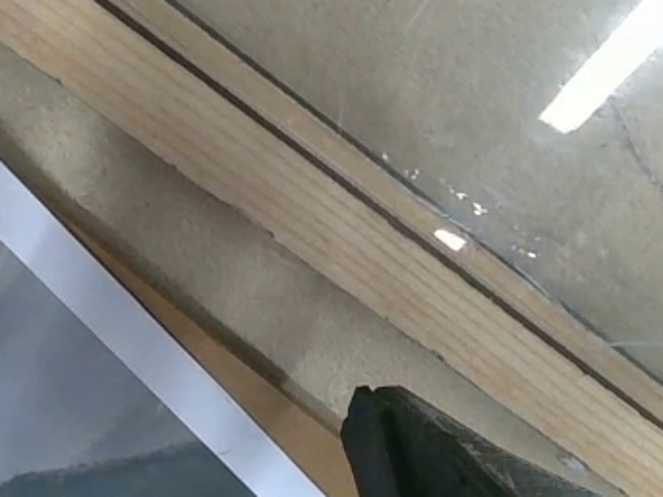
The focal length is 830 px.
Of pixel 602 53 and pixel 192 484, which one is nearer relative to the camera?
pixel 602 53

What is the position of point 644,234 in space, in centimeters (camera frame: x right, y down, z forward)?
(5.9, -0.2, 17.2)

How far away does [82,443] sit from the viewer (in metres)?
0.17

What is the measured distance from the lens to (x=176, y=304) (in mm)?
166

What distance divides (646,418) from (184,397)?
3.85 inches

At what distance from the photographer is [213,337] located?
6.65 inches

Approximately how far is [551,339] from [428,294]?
28mm

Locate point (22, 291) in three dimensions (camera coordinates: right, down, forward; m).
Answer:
(-0.062, 0.008, 0.158)

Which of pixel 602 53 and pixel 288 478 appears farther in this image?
pixel 288 478

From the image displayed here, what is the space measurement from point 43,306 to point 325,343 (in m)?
0.06

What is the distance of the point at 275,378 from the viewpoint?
17.5 centimetres

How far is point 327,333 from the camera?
0.565 feet

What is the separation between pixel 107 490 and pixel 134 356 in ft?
0.12

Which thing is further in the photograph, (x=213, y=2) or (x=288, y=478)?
(x=288, y=478)

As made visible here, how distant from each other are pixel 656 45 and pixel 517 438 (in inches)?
3.28

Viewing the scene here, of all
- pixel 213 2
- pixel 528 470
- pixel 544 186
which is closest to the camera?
pixel 528 470

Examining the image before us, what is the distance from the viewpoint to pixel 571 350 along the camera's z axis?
180 mm

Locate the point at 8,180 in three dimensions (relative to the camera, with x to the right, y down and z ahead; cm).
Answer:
(-6.1, -1.3, 15.0)

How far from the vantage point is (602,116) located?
6.37 inches

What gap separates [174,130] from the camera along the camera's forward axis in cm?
15.2

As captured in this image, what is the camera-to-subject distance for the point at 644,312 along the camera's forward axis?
0.586 ft

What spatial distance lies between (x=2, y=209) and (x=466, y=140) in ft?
0.29

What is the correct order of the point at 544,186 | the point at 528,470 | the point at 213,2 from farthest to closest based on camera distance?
the point at 544,186, the point at 213,2, the point at 528,470
